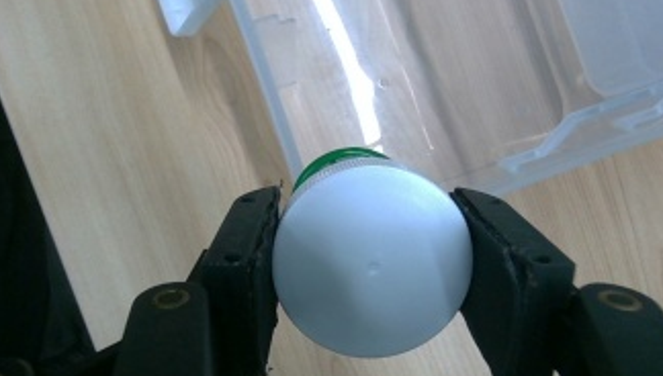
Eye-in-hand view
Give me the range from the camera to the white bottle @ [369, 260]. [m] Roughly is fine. It's about 0.08 meters away.
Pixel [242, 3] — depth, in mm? Estimated at 193 millimeters.
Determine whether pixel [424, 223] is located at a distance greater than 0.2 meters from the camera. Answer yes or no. No.
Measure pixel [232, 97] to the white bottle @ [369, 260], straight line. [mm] Around 221 millimeters.
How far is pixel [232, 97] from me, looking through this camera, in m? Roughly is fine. It's about 0.28 meters away.
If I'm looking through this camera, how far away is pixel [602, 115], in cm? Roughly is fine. Somewhere near 18 centimeters.
